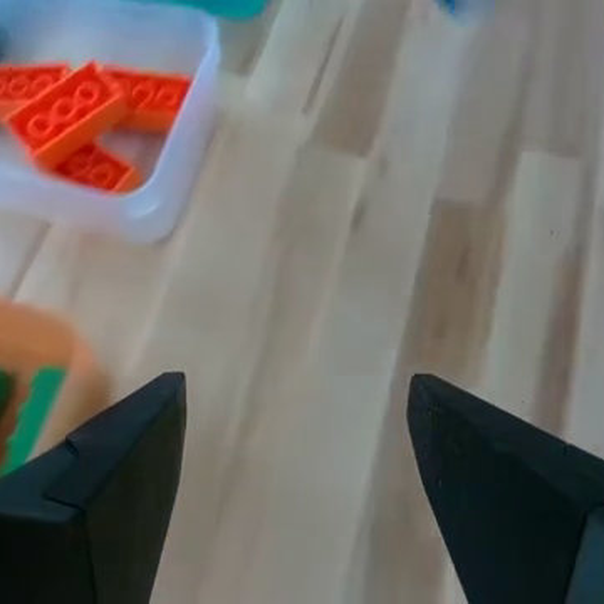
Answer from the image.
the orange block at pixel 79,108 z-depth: 31.6 cm
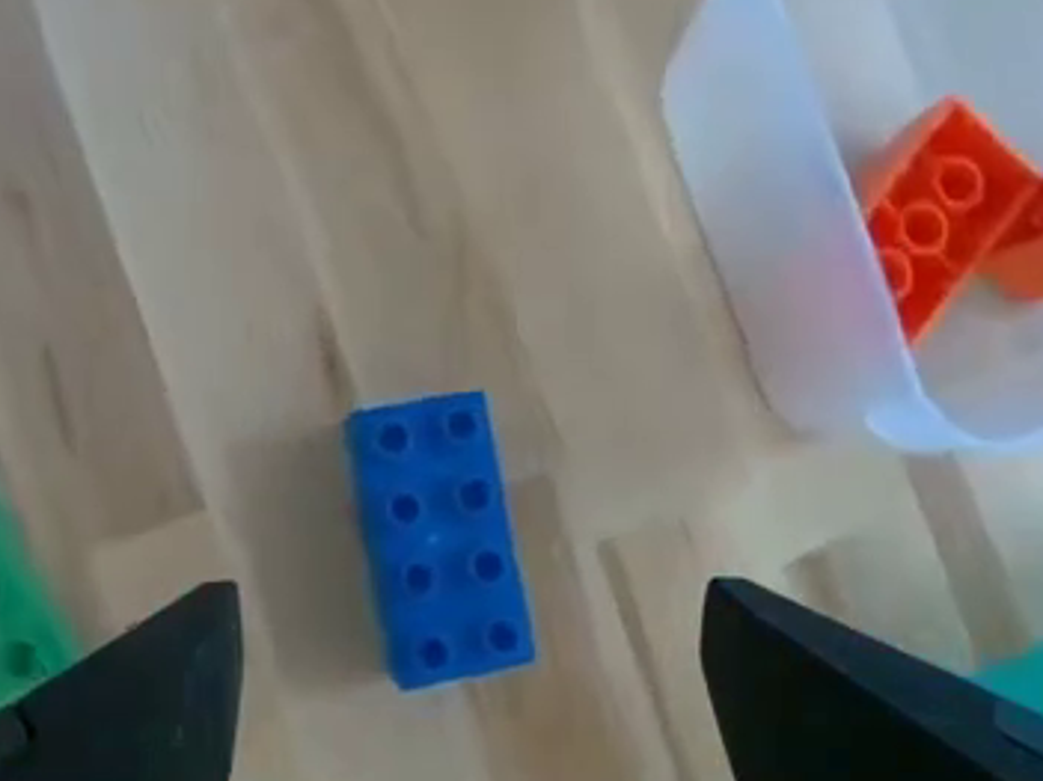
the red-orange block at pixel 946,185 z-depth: 24.7 cm
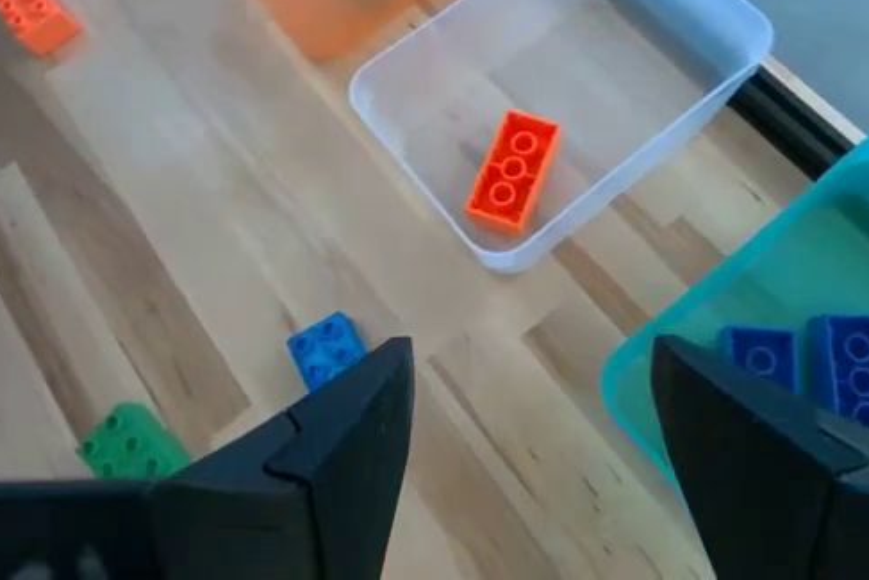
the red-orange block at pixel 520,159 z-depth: 31.9 cm
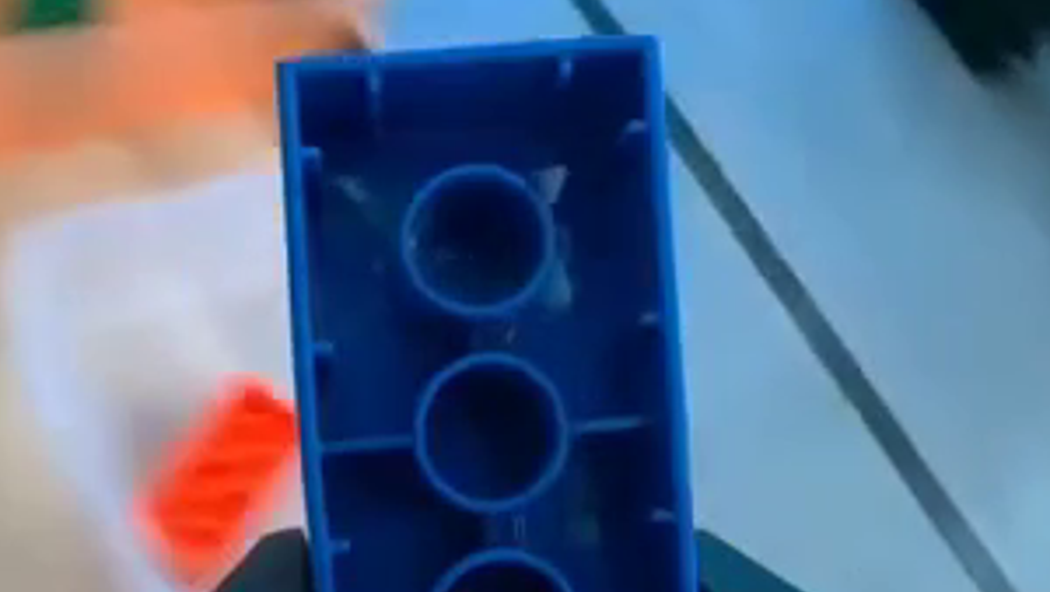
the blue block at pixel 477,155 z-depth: 10.1 cm
